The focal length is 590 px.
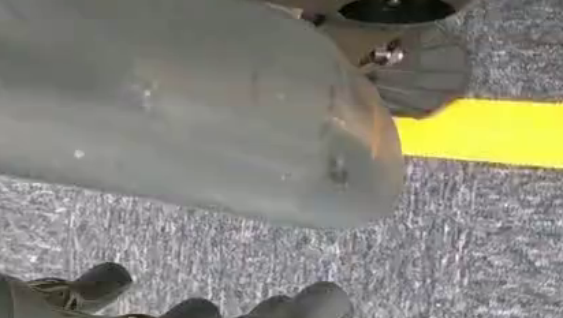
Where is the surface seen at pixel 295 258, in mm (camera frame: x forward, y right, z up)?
(675, 13, -112)

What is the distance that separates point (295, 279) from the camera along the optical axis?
0.674m

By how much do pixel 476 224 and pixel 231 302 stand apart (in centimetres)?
28.1

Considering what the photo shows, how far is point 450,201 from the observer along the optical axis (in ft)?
2.064

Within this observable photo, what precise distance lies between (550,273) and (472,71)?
8.19 inches

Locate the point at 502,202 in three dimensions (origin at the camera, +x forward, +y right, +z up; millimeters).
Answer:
(615, 212, -43)

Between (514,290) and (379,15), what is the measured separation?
41.2 centimetres

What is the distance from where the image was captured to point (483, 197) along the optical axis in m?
0.620

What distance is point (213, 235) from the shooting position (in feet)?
2.309

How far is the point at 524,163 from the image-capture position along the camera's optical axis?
24.00 inches

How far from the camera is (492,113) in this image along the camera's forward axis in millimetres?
619

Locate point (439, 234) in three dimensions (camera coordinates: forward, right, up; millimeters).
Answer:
(631, 157, -76)

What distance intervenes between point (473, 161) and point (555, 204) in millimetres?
81

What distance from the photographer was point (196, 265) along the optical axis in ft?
2.324

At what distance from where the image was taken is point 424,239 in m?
0.636

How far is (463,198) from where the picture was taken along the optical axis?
24.60 inches
